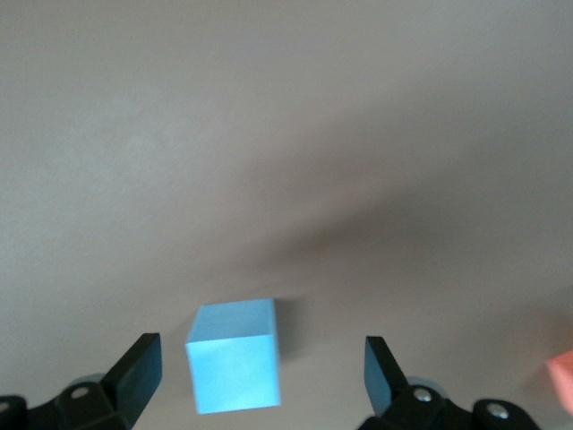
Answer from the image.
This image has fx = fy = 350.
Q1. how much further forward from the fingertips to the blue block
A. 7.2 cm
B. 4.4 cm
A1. A

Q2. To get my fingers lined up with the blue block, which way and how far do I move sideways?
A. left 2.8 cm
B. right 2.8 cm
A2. A

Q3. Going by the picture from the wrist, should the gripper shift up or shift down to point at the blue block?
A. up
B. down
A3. B

